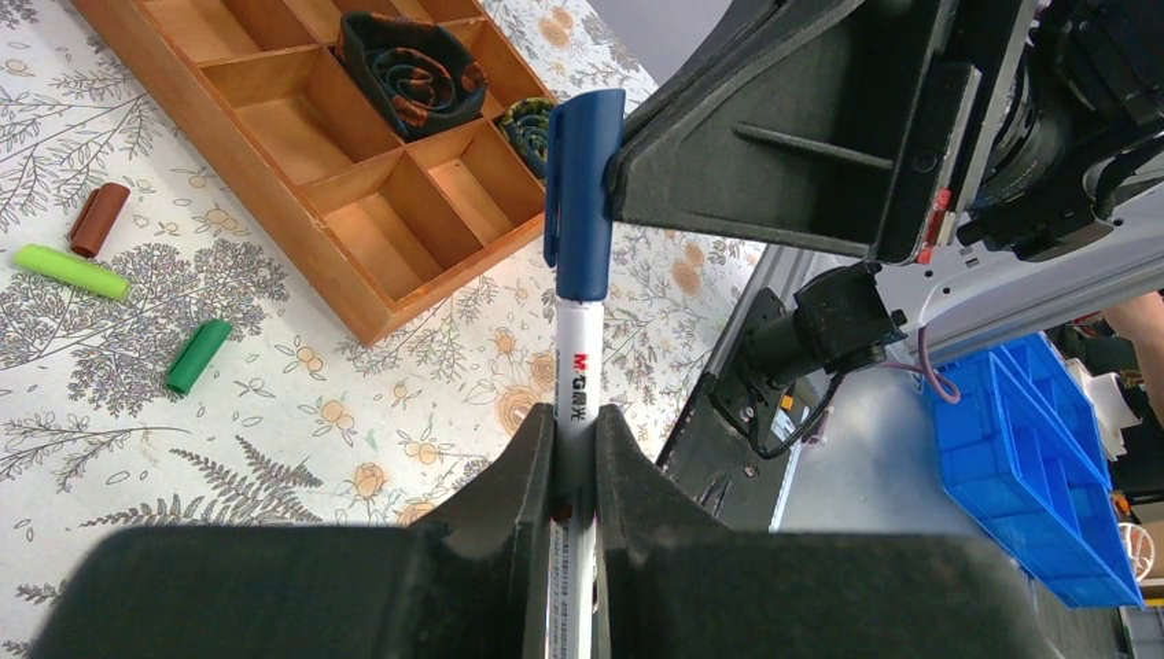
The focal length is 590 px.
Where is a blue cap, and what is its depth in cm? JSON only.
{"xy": [588, 117], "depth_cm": 11.2}
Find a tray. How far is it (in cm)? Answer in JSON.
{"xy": [394, 216], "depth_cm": 41.2}
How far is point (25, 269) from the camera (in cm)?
27.6
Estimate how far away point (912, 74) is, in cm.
14.3
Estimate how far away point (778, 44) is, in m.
0.13
